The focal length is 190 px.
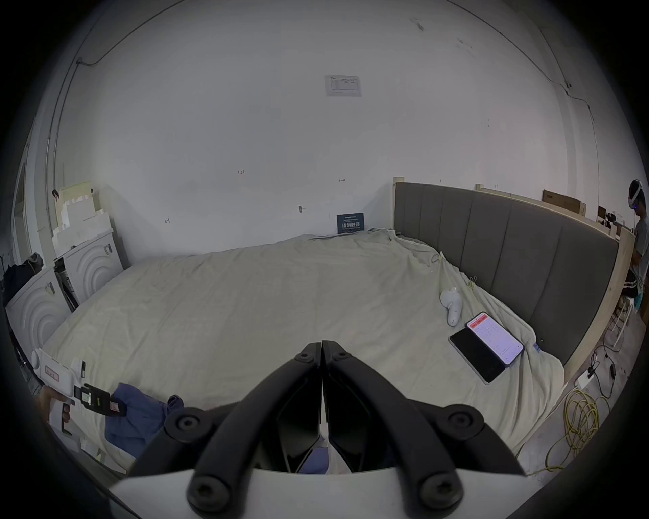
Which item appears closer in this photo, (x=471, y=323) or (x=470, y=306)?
(x=471, y=323)

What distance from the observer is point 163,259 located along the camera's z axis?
3.556 feet

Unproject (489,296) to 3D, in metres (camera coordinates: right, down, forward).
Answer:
(0.469, 0.103, 0.411)

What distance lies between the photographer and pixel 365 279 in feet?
2.081

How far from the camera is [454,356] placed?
0.322 m

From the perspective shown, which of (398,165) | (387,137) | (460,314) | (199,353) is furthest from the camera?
(398,165)

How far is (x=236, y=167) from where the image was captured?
3.342 feet

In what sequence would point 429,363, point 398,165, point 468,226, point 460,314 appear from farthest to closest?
point 398,165 → point 468,226 → point 460,314 → point 429,363

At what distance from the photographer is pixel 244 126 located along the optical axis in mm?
922

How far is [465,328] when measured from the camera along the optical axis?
378mm

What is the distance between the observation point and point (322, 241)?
3.540 feet

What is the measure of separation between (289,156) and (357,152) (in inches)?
16.47

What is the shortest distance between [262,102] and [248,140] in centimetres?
25.9

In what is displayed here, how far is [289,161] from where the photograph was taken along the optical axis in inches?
41.23

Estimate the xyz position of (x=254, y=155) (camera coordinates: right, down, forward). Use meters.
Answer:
(-0.428, -0.633, 1.006)

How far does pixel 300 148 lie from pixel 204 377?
1.173m

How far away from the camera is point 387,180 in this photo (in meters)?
1.151

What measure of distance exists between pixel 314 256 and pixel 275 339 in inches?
19.15

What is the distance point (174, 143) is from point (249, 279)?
113.5cm

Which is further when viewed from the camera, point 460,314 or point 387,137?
point 387,137

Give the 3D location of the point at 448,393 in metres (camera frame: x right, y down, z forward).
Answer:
(0.231, 0.249, 0.253)

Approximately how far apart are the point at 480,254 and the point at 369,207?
83.3 cm
